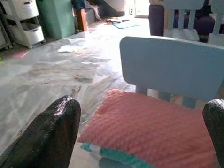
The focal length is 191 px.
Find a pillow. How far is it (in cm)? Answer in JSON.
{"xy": [155, 137], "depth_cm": 54.5}
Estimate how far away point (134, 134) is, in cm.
56.3
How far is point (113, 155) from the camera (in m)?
0.635
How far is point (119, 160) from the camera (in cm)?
64.0
